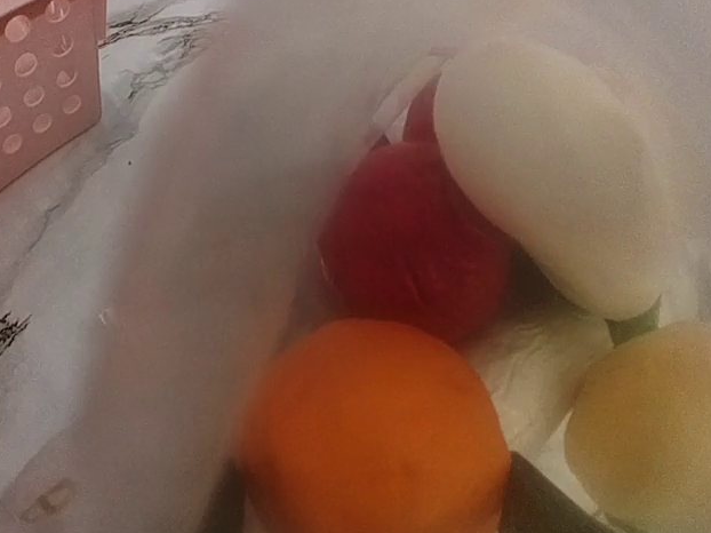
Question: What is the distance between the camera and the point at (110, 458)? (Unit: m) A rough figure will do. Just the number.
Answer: 0.10

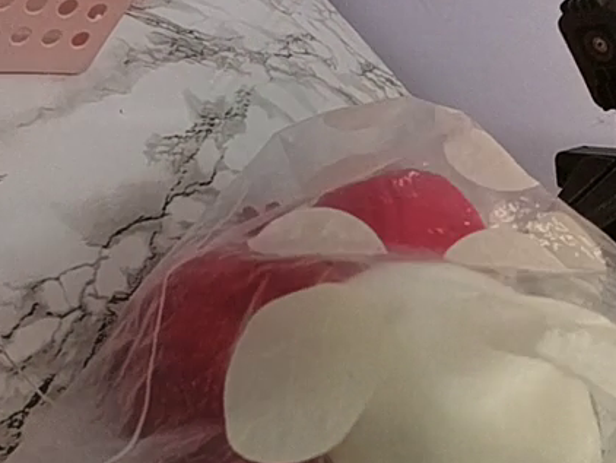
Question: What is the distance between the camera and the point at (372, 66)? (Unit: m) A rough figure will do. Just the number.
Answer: 0.58

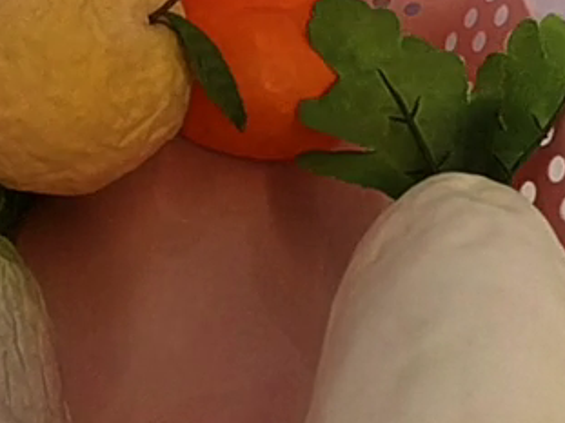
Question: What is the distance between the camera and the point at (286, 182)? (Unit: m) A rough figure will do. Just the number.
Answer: 0.23

